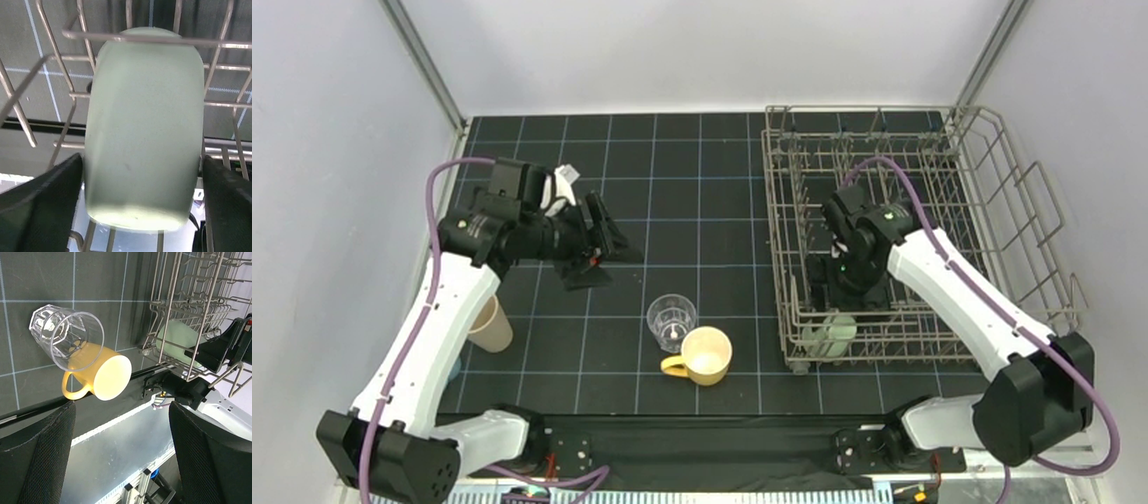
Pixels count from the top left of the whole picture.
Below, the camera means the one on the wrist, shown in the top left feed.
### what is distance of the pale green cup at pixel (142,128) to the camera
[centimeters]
Roughly 12.6 cm.

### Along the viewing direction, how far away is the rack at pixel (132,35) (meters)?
It's about 0.140 m away.

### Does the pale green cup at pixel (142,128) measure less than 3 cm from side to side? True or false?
False.

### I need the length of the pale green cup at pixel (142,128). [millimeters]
It measures roughly 103 mm.

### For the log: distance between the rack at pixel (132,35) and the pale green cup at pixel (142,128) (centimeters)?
Just about 5.3 cm.

